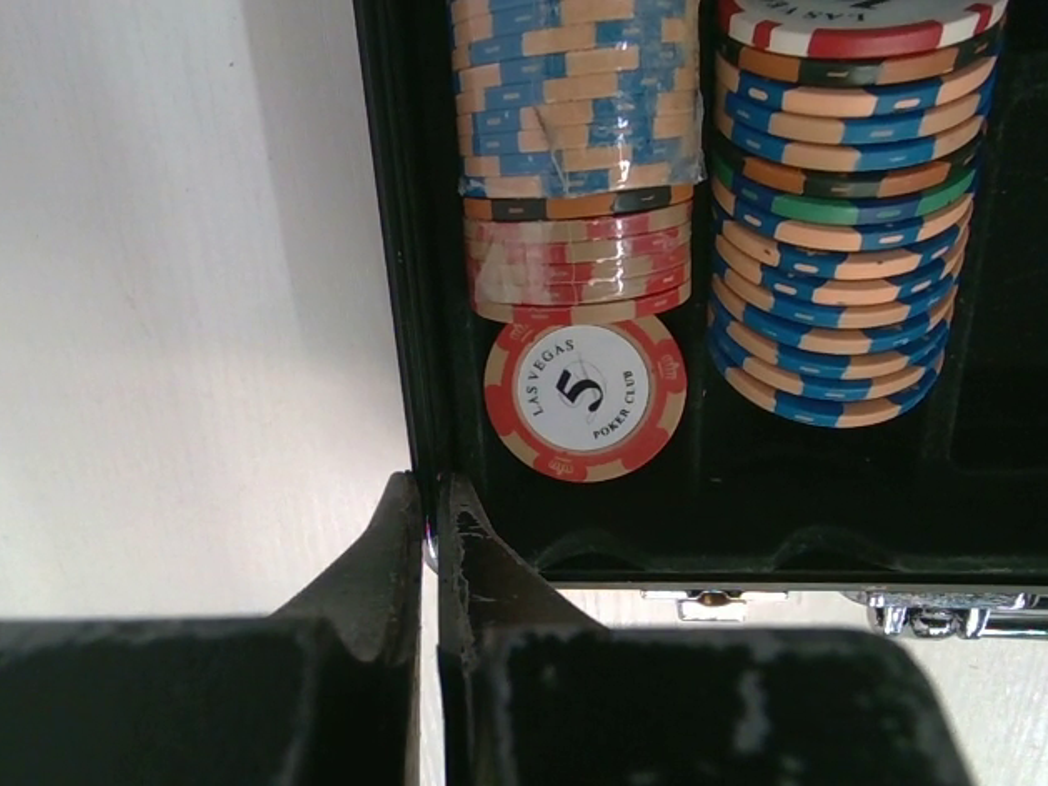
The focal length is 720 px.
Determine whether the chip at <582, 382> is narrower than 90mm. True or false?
true
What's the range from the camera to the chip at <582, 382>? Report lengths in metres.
Its depth is about 0.130m.
